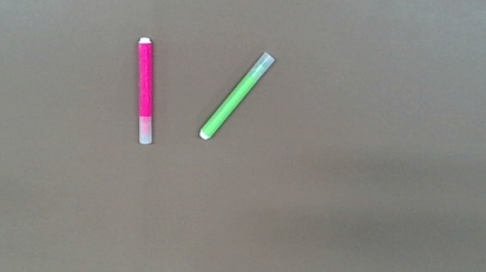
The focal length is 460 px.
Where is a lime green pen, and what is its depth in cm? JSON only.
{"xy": [236, 95], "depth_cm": 56.7}
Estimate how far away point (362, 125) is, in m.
0.582
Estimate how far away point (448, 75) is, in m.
0.565
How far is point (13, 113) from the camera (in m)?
0.593
